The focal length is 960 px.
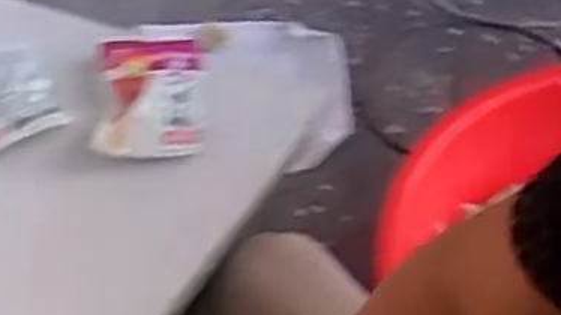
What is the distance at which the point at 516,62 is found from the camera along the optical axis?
4.982 ft

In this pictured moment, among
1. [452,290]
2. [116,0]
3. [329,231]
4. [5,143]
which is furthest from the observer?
[116,0]

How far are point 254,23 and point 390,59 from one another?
237 mm

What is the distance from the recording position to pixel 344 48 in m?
1.564

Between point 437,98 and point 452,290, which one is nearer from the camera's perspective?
point 452,290

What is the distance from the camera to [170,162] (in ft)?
2.224

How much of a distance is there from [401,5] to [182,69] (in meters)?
0.888

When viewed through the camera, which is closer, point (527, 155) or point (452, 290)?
point (452, 290)

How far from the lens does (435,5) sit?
1551 millimetres

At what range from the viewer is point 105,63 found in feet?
2.421

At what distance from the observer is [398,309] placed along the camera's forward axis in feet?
1.302

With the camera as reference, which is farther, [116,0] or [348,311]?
[116,0]

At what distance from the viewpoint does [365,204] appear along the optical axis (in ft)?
4.200

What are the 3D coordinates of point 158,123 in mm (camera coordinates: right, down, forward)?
(-88, -24, 690)

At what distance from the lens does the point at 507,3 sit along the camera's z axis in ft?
5.070

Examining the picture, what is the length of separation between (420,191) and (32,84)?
1.638ft

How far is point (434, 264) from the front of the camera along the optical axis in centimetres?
39.7

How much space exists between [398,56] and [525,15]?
0.219 metres

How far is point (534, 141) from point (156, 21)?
2.341 feet

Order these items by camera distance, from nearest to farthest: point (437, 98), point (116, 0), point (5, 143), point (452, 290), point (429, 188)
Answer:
point (452, 290) < point (5, 143) < point (429, 188) < point (437, 98) < point (116, 0)

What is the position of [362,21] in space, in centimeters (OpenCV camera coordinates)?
(13.4, -22.3, 158.0)

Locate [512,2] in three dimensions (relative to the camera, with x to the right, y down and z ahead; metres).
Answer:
(0.371, -0.249, 1.547)

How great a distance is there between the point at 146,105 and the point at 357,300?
0.211 metres
